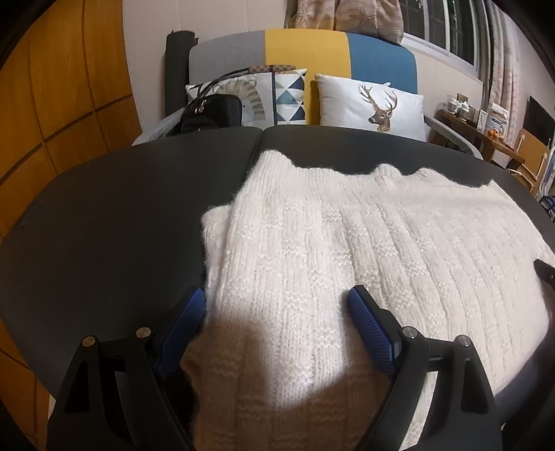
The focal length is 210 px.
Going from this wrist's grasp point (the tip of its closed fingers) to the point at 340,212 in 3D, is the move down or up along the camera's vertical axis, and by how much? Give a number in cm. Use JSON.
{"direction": "up", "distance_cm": 4.9}

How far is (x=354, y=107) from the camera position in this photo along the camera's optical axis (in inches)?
27.19

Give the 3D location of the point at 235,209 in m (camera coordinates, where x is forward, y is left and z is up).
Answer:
(0.150, 0.027, 0.016)

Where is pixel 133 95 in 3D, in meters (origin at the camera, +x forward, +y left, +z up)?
(0.973, 0.942, 0.913)

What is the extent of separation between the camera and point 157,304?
138 mm

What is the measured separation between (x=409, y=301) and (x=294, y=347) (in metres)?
0.069

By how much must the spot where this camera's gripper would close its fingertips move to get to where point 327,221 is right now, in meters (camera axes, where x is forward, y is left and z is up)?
(0.020, -0.039, 0.043)

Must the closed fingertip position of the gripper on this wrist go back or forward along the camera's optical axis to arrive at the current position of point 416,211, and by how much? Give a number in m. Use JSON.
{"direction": "forward", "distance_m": 0.023}

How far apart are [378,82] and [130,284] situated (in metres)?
1.098

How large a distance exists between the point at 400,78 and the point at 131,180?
1139mm

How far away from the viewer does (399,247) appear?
12.7 centimetres

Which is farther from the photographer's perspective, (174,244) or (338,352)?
(174,244)

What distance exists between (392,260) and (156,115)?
4.997 feet

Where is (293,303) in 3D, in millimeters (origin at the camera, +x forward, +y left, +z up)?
(105, -10, -37)

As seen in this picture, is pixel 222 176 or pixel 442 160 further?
pixel 442 160

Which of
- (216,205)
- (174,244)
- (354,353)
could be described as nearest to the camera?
(354,353)

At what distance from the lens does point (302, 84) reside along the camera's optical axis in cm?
69.8

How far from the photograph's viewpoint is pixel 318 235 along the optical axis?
14.0 centimetres

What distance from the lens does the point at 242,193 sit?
0.162 m

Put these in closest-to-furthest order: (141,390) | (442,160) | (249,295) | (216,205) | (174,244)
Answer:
(141,390) < (249,295) < (174,244) < (216,205) < (442,160)

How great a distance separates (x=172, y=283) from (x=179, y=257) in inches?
1.08

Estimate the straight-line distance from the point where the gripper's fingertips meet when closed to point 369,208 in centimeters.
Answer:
9.9

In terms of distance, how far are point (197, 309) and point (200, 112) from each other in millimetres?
806

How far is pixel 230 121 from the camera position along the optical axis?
26.13 inches

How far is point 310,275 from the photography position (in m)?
0.117

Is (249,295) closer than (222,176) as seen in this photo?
Yes

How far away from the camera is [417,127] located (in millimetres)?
697
